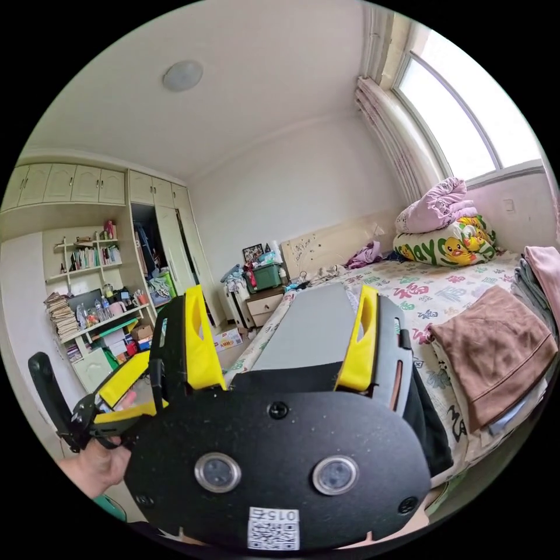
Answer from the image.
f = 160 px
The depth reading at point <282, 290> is 216cm.
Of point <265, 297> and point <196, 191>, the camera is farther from point <196, 191>.
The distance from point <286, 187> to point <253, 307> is 191cm.
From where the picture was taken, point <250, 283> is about 242cm away.
